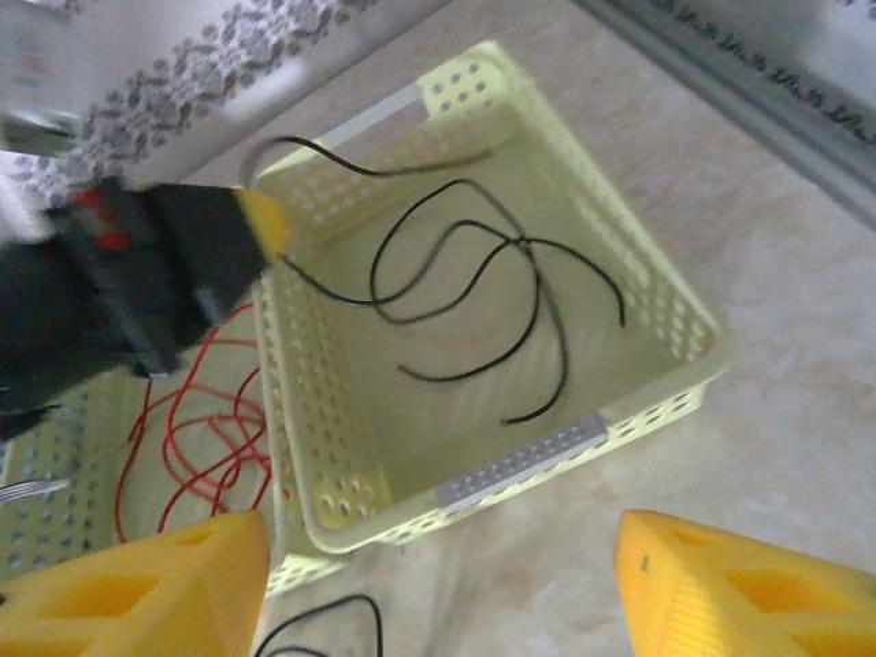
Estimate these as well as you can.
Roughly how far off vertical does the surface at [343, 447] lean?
~3°
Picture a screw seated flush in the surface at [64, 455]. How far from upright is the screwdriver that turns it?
~87°
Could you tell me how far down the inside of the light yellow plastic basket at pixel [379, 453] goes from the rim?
~8.0 cm
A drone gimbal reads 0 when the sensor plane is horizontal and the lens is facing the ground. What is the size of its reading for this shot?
~36°
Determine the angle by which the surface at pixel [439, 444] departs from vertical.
~89°
